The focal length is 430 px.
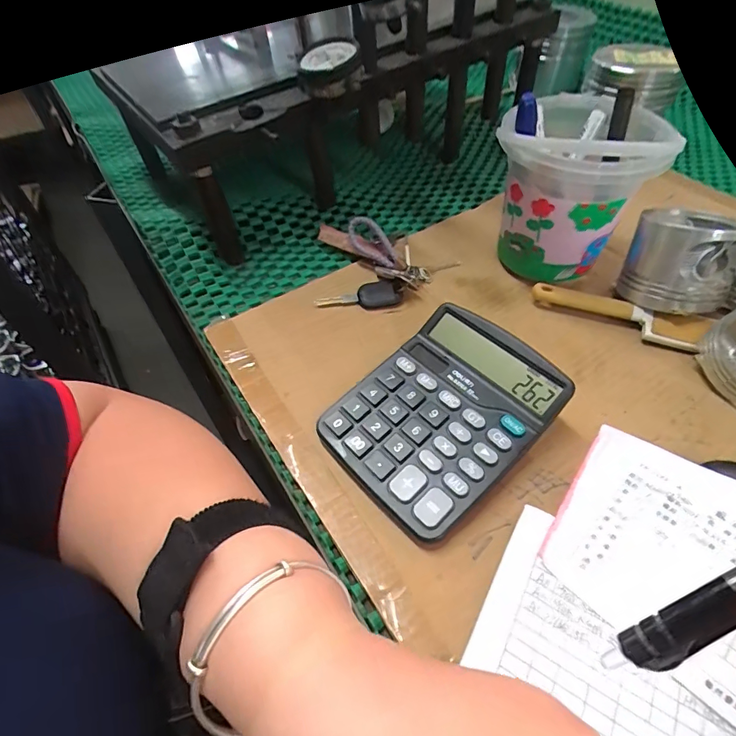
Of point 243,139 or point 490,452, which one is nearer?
point 490,452

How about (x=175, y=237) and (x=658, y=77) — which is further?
(x=658, y=77)

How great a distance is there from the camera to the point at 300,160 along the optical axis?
51.2 cm

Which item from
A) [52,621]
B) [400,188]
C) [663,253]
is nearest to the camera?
[52,621]

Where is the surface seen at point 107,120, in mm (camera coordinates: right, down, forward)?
(-402, -383, 666)

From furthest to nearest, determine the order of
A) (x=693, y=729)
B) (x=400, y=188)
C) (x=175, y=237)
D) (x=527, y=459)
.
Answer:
1. (x=400, y=188)
2. (x=175, y=237)
3. (x=527, y=459)
4. (x=693, y=729)

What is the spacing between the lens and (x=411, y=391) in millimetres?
309

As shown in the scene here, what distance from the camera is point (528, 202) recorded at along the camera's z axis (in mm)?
362

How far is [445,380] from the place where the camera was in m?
0.310

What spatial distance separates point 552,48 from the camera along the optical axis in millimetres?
682

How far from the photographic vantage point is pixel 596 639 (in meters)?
0.221

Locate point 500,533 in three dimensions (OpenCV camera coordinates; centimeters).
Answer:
(8.2, 10.2, 26.7)

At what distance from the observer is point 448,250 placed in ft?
1.468

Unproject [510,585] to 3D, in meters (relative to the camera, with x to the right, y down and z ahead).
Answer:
(0.078, 0.119, 0.236)

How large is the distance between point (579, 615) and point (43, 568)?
25.0cm

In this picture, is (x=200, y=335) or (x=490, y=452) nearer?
(x=490, y=452)

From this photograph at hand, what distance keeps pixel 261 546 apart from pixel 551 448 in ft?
0.705

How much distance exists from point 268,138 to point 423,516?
0.369 m

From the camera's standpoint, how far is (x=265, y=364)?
0.359 metres

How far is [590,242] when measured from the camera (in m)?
0.371

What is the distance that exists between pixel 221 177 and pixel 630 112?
405 millimetres

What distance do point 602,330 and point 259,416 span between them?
0.297 metres

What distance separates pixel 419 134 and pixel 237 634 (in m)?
0.583
